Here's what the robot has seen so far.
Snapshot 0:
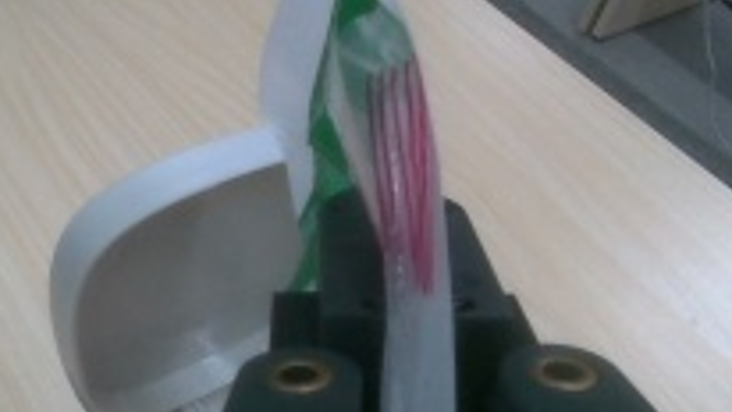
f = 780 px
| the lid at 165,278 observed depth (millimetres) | 159 |
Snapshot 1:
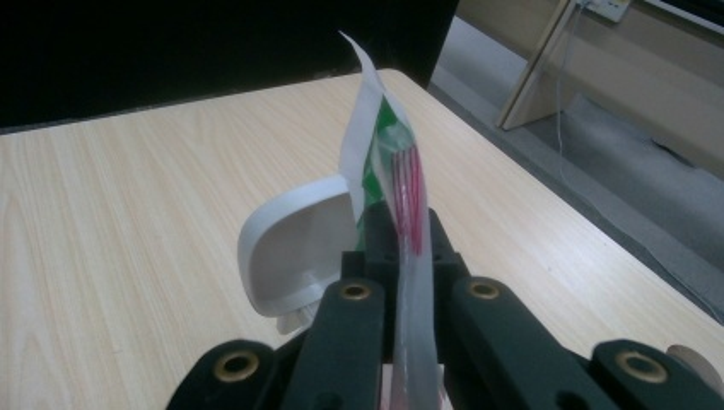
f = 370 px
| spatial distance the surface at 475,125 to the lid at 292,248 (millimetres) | 1754 |
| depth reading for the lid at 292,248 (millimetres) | 160 |
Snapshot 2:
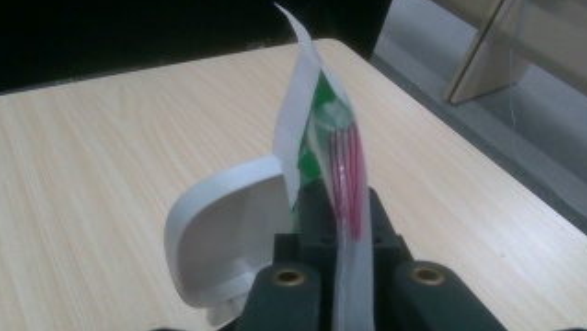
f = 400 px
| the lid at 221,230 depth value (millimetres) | 155 |
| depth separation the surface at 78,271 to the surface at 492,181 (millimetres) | 163 |
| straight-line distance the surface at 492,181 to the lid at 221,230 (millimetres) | 397 |
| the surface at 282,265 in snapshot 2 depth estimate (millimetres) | 74 |
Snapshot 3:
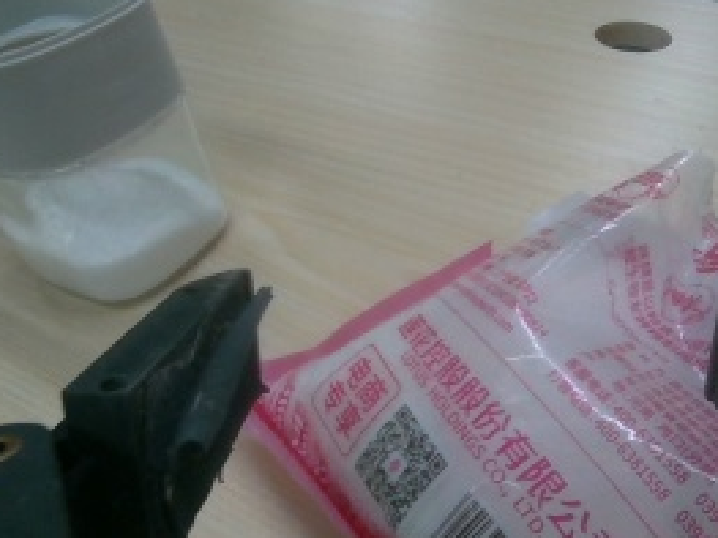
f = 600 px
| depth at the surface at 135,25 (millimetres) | 201 |
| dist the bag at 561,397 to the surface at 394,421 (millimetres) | 41 |
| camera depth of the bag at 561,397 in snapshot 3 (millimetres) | 127 |
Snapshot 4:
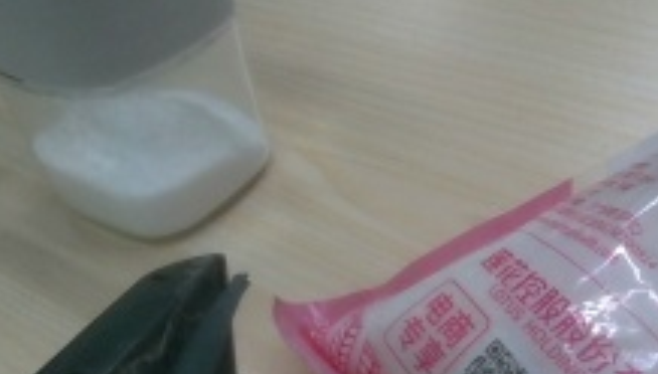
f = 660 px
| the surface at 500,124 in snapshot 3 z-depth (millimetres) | 316 |
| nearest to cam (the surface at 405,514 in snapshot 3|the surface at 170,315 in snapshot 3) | surface at 170,315 in snapshot 3 |
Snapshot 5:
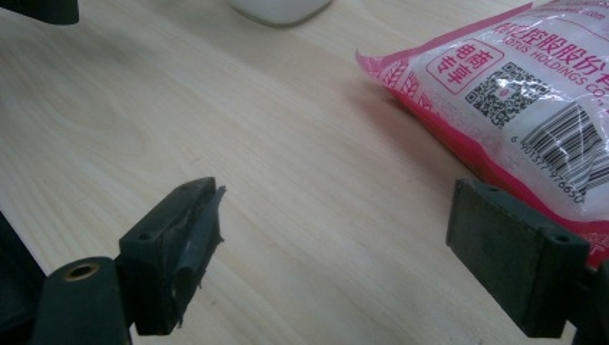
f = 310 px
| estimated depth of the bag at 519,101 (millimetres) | 116 |
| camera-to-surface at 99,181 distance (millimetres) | 161 |
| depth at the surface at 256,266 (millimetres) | 134 |
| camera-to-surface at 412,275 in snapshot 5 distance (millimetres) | 129 |
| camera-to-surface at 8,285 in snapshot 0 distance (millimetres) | 321 |
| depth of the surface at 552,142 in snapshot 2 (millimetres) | 1744 |
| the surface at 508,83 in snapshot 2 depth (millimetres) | 1937 |
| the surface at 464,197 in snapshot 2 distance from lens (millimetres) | 429 |
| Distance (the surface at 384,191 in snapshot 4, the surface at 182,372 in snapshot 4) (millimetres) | 188 |
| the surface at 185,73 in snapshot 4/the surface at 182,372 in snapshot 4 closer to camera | surface at 182,372 in snapshot 4 |
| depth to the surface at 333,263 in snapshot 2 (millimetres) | 81 |
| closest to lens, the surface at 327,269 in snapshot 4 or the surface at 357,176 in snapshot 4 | surface at 327,269 in snapshot 4 |
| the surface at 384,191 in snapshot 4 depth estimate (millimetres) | 262 |
